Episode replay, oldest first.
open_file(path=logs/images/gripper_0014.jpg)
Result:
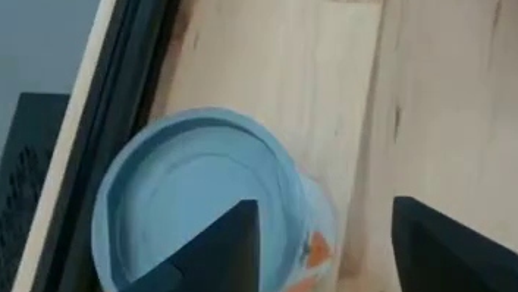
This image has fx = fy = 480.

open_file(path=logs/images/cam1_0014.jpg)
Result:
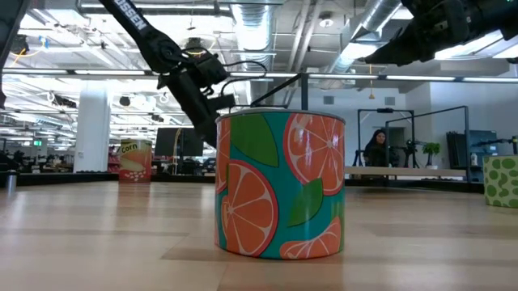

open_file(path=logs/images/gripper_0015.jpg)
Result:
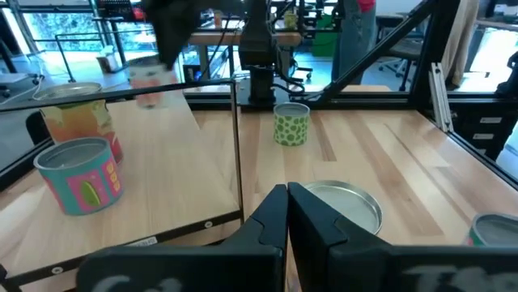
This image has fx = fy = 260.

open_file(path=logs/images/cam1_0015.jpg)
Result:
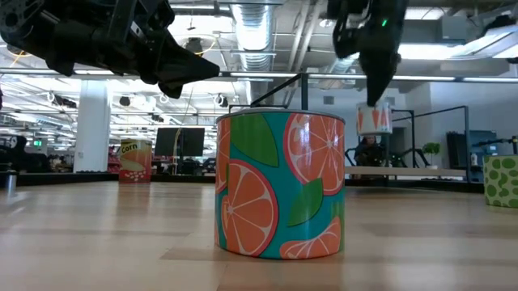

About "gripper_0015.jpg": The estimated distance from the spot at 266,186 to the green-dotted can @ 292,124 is 12.9 centimeters.
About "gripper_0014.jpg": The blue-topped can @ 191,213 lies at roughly 15.1 centimeters from the camera.
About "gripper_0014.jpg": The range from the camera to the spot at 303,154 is 20.0 centimeters.
